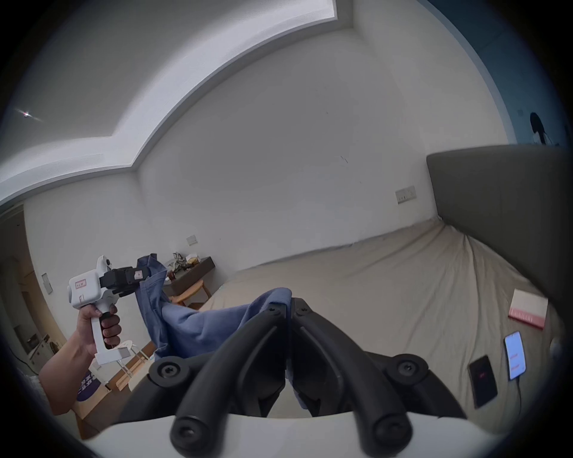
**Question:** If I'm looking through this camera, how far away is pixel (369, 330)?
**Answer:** 0.513 m

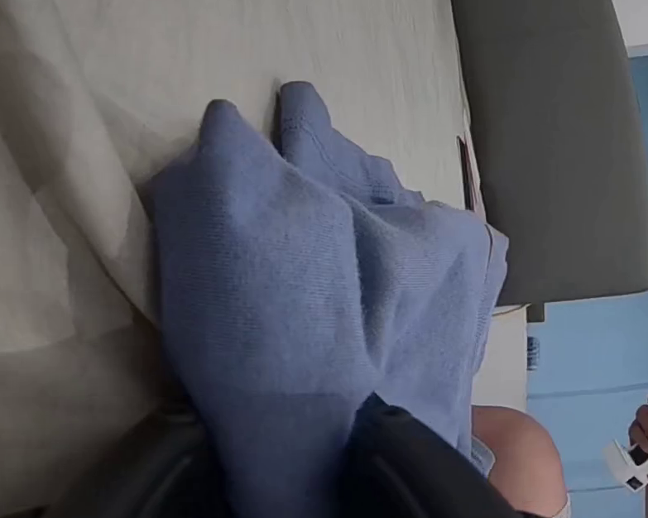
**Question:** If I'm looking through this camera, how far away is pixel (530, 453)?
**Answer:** 0.482 m

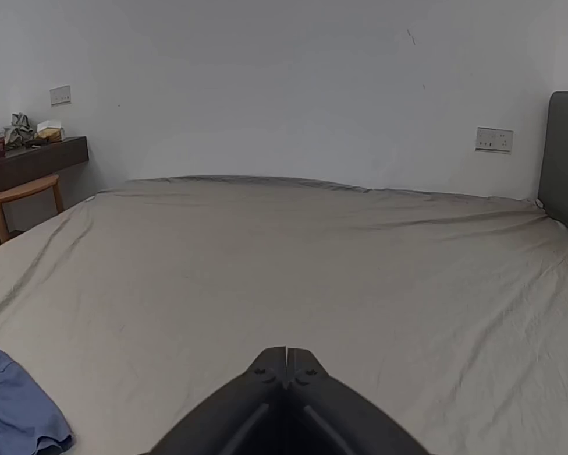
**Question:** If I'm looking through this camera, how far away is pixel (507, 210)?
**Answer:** 1.104 m

